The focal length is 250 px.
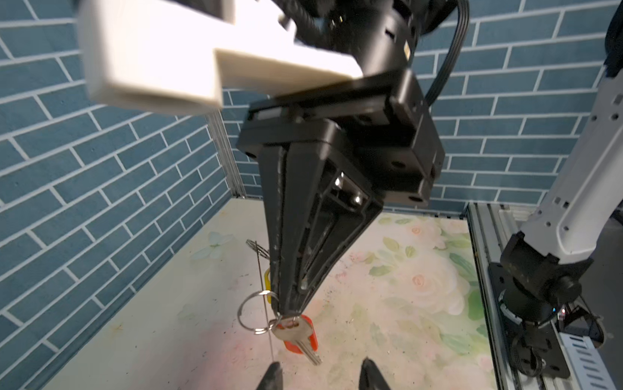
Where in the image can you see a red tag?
(311, 331)

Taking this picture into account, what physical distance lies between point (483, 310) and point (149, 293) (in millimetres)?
699

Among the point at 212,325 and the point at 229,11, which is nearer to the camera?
the point at 229,11

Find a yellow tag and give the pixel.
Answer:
(267, 287)

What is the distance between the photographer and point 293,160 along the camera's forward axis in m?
0.109

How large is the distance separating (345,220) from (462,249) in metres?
0.535

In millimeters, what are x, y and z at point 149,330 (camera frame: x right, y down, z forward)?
(-321, 252, 483)

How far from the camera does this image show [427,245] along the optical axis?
1.873 ft

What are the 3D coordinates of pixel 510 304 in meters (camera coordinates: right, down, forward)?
(0.329, 0.169, 0.386)

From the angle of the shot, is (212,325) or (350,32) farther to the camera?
(212,325)

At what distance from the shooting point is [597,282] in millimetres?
433

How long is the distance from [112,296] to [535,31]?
97.2cm

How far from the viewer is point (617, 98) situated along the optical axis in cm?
25.3

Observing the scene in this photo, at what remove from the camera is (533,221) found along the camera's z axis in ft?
1.088

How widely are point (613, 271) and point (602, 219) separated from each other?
316 mm

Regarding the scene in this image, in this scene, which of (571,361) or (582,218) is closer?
(582,218)

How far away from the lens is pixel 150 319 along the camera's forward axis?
1.659 ft

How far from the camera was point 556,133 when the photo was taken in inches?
20.96

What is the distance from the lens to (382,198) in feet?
0.439
